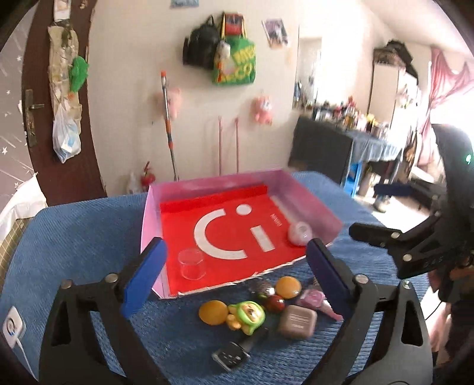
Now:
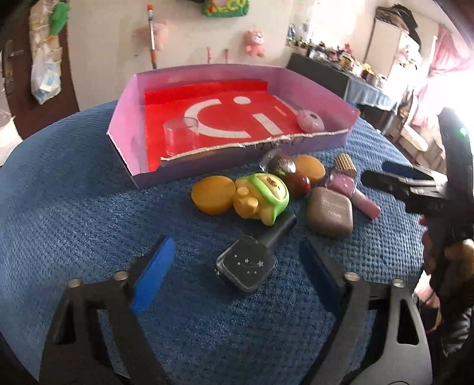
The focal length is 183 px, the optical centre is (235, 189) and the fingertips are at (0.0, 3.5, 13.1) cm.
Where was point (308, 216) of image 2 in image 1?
[280, 326]
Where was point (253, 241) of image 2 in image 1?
[234, 345]
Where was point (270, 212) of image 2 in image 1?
[248, 329]
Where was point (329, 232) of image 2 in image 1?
[292, 337]
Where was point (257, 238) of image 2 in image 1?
[239, 343]
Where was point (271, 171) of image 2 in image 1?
[255, 295]
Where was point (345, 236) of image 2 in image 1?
[305, 339]
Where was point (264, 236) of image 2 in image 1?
[245, 340]
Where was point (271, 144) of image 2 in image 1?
[256, 278]
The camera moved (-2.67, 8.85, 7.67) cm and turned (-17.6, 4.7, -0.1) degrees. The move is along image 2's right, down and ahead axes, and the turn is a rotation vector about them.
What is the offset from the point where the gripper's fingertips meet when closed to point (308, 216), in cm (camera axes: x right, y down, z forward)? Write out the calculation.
Same point in image 1: (280, 326)
Lens distortion: too large to triangulate
Depth ≈ 14.9 cm
Right of the camera ≈ 6.4 cm
Down from the camera ≈ 2.3 cm
From the fingertips = (right, down, depth) − fingertips = (6.4, 2.3, 14.9) − (0.0, 3.5, 13.1) = (6.4, -1.2, 1.8) cm
Between the fingers? no
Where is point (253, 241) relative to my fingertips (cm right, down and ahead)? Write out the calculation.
Same point in image 1: (234, 345)
Lens distortion: large, but it mostly cancels out here
With the camera's turn undone = (234, 345) rotated by (17.6, -4.7, 0.1) degrees = (220, 266)
Parallax in x = 220 − 253 = -33 px
Pixels from centre = 220 − 235 = -15 px
Depth = (focal length × move right − pixels from centre × move ahead) / parallax = (183 × (-2.67) − (-15) × 7.67) / (-33) = (-488.61 − (-115.05)) / (-33) = -373.56 / (-33) = 11.3 cm
Right of the camera = (x − centre x) × depth / focal length = (253 − 235) × 11.3 / 183 = 1.1 cm
Down from the camera = (y − centre y) × depth / focal length = (241 − 189) × 11.3 / 183 = 3.2 cm
From the fingertips = (right, down, depth) − fingertips = (1.1, 3.2, 11.3) − (0.0, 3.5, 13.1) = (1.1, -0.3, -1.8) cm
Between the fingers? yes
